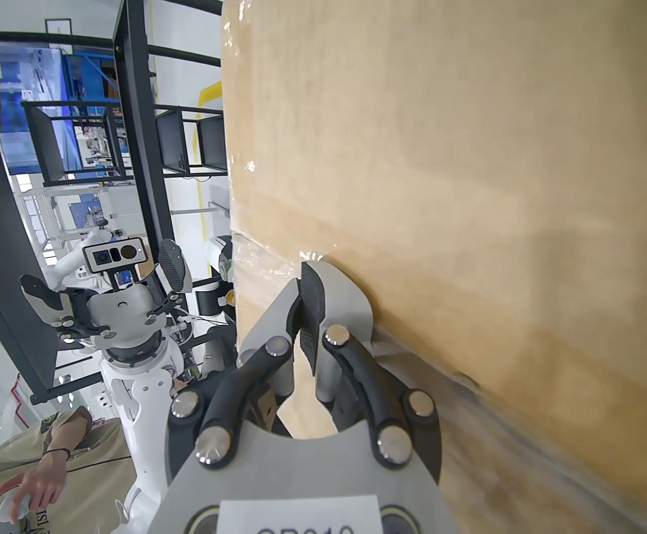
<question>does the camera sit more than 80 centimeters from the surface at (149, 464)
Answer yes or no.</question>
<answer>no</answer>
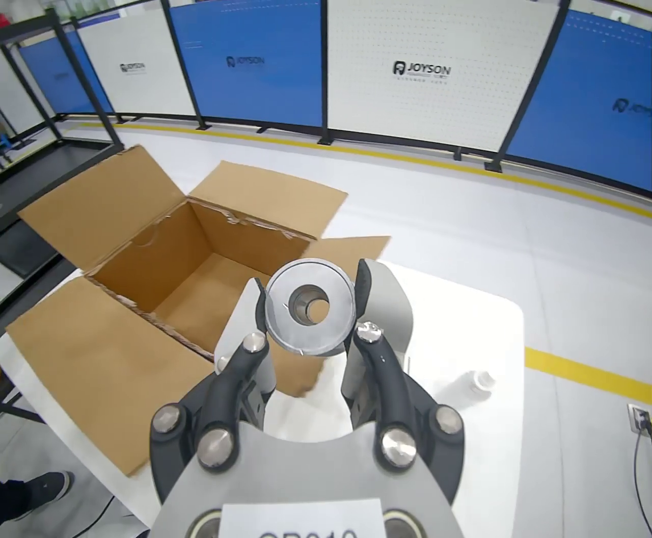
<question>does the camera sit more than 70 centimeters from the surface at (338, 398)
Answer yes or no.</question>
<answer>no</answer>
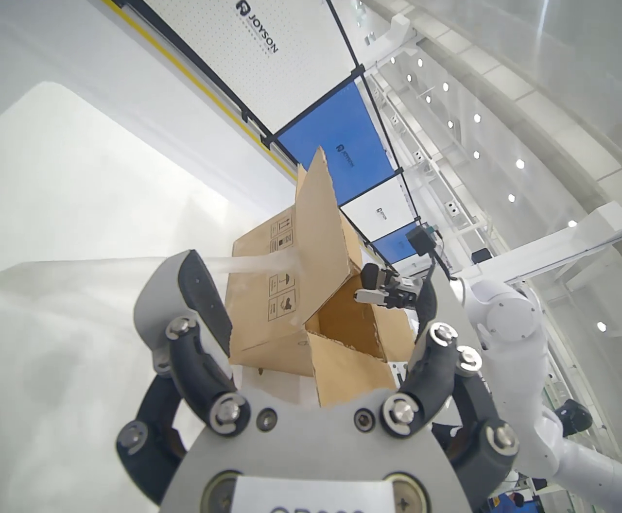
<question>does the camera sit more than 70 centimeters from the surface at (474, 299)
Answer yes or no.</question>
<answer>no</answer>
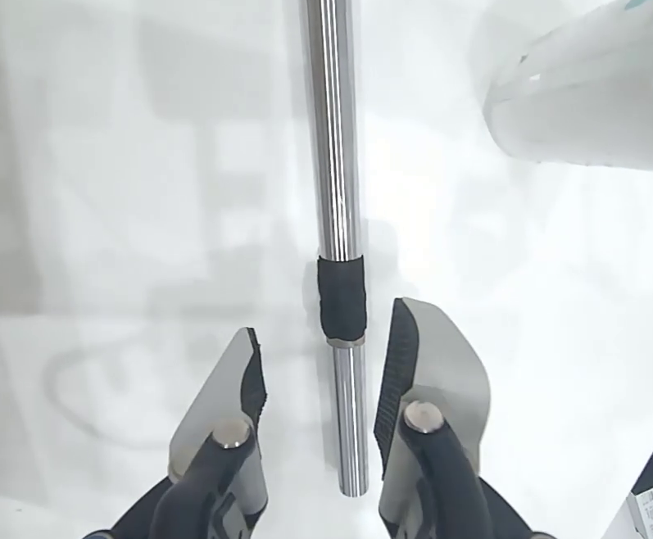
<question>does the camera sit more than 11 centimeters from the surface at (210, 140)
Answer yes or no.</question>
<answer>yes</answer>
